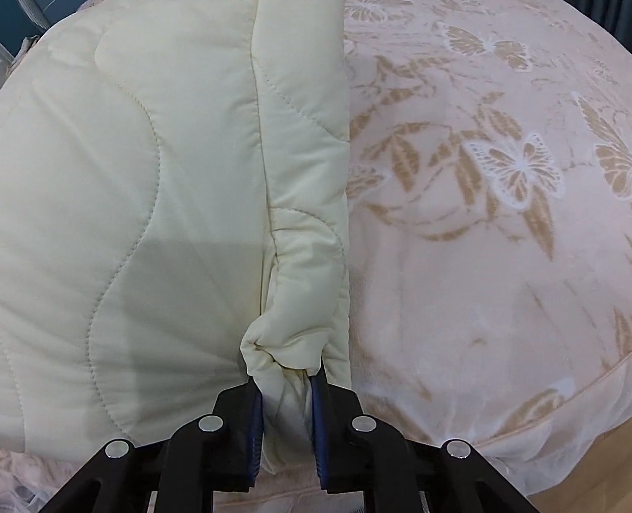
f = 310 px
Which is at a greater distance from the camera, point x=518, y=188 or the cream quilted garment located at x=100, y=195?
point x=518, y=188

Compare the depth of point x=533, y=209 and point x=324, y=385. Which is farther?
point x=533, y=209

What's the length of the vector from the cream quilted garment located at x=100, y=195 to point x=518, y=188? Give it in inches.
8.0 in

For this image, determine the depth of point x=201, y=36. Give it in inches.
4.1 in

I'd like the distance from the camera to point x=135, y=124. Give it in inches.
3.9 in

